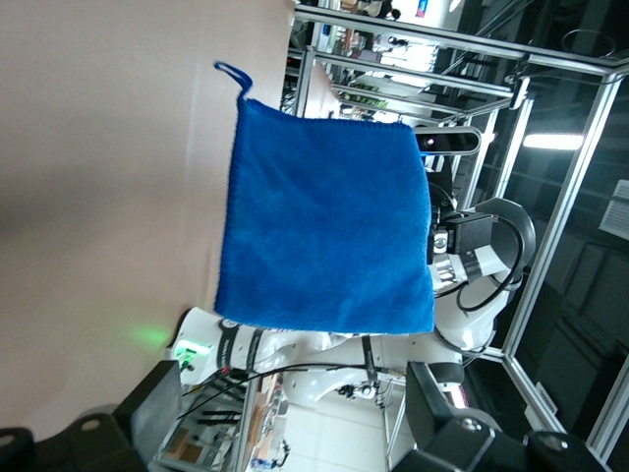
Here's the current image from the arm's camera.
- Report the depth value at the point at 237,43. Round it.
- About 0.95 meters
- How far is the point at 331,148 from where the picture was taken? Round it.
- About 0.24 meters
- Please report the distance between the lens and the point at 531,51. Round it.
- About 1.26 meters
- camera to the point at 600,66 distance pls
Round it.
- About 1.26 meters
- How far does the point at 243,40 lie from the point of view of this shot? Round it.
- About 0.98 meters
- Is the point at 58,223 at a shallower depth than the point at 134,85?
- Yep
